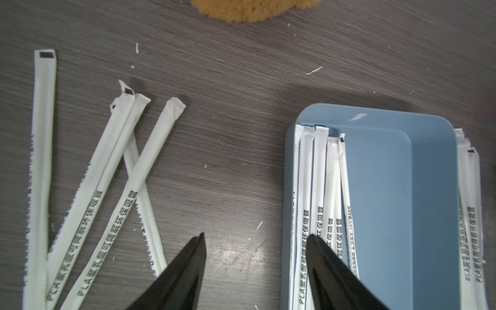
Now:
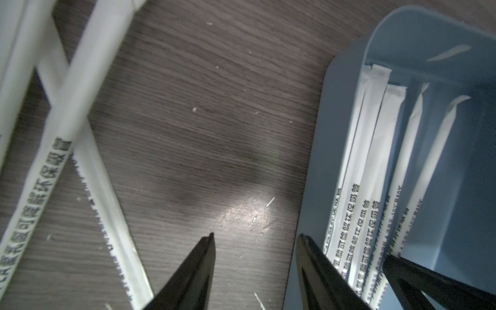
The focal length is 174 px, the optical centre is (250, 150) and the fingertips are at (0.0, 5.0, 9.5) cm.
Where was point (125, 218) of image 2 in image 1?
[162, 241]
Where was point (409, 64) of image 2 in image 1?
[341, 123]
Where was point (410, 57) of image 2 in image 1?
[337, 120]
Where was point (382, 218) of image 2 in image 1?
[346, 232]
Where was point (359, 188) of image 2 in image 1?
[323, 209]
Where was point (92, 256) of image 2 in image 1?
[138, 272]
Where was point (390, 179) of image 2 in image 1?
[342, 201]
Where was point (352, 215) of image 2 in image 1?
[321, 231]
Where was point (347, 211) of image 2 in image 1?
[317, 228]
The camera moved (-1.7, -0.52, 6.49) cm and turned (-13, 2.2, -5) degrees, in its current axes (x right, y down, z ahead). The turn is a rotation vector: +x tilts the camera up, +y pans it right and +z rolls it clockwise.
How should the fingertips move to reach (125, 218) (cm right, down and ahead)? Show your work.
In image 1: (162, 241)
Lens distortion: small
With the camera's turn undone = (162, 241) rotated by (13, -2.2, 5) degrees = (155, 189)
Parallax in x = 155 − 125 = 30 px
Pixels from centre = 155 − 250 = -95 px
Depth = (focal length × move right − pixels from centre × move ahead) / parallax = (174 × (-1.7) − (-95) × 6.49) / 30 = (-295.8 − (-616.55)) / 30 = 320.75 / 30 = 10.7 cm
Right of the camera ≈ -7.7 cm
Down from the camera ≈ 3.9 cm
From the fingertips = (right, down, depth) − fingertips = (-7.7, 3.9, 10.7) − (0.0, 5.0, 9.5) = (-7.7, -1.1, 1.2) cm
Between the fingers? no
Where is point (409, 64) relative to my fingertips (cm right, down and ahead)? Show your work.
In image 1: (341, 123)
Lens distortion: small
With the camera's turn undone = (341, 123) rotated by (13, -2.2, 5) degrees = (341, 90)
Parallax in x = 341 − 409 = -68 px
Pixels from centre = 341 − 250 = 91 px
Depth = (focal length × move right − pixels from centre × move ahead) / parallax = (174 × (-1.7) − 91 × 6.49) / (-68) = (-295.8 − 590.59) / (-68) = -886.39 / (-68) = 13.0 cm
Right of the camera ≈ 11.9 cm
Down from the camera ≈ -6.0 cm
From the fingertips = (right, down, depth) − fingertips = (11.9, -6.0, 13.0) − (0.0, 5.0, 9.5) = (11.9, -11.0, 3.5) cm
Between the fingers? no
